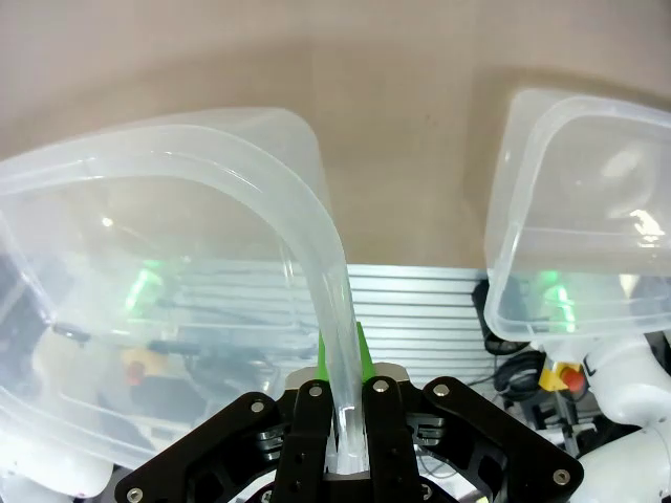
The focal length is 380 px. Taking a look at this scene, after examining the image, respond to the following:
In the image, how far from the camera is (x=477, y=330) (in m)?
0.655

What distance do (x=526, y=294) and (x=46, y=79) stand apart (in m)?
0.545

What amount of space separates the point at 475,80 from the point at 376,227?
0.160 metres

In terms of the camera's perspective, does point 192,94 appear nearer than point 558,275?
Yes

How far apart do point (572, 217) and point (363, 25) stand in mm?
267

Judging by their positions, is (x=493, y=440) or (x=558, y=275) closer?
(x=493, y=440)

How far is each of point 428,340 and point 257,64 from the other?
560mm

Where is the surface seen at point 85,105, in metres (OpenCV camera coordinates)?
(-0.228, -0.141, 0.274)

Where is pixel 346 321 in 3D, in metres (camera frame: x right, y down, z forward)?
(0.003, 0.019, 0.115)

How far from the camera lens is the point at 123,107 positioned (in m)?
0.278

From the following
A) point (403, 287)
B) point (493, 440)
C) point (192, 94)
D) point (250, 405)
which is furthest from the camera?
point (403, 287)

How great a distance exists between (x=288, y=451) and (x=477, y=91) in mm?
279

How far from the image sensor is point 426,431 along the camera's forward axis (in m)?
0.103

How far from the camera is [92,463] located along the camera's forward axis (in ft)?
1.108

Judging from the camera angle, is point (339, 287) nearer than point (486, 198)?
Yes

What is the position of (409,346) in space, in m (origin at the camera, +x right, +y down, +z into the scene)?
(0.136, 0.161, 0.686)

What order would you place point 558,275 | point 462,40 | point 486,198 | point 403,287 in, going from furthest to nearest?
1. point 403,287
2. point 558,275
3. point 486,198
4. point 462,40

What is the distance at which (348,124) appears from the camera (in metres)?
0.288

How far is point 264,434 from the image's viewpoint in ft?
0.318

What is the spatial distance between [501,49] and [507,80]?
25 mm

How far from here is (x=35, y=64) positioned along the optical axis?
24.1cm

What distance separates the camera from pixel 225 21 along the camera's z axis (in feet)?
0.772

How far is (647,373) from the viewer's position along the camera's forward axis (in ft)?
1.214
